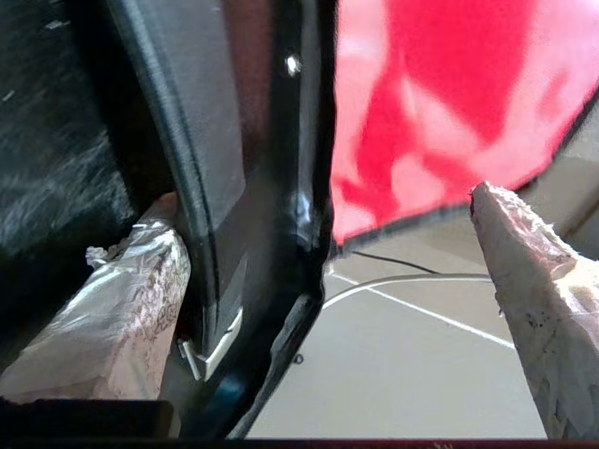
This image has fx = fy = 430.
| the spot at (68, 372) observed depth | 7.0 cm. |
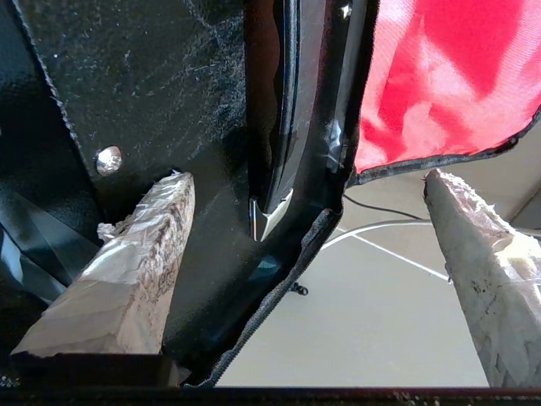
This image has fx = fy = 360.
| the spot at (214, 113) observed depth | 13.4 cm. |
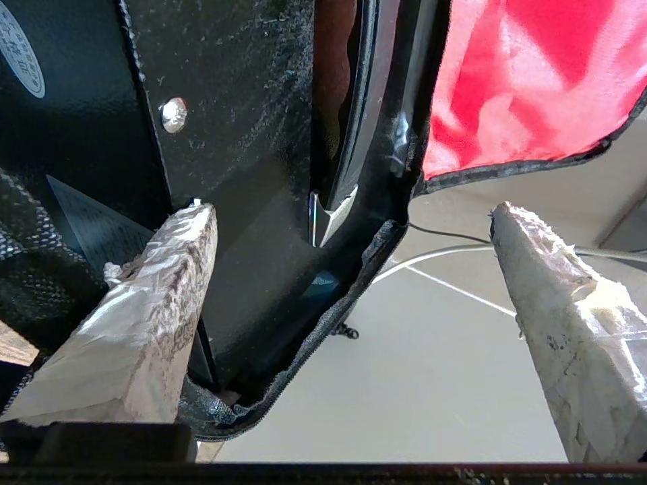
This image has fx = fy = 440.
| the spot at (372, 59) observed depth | 15.3 cm. |
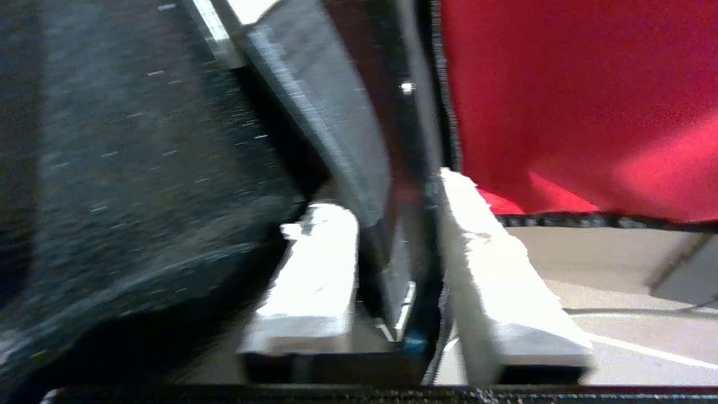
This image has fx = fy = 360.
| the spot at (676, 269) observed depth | 33.0 cm. |
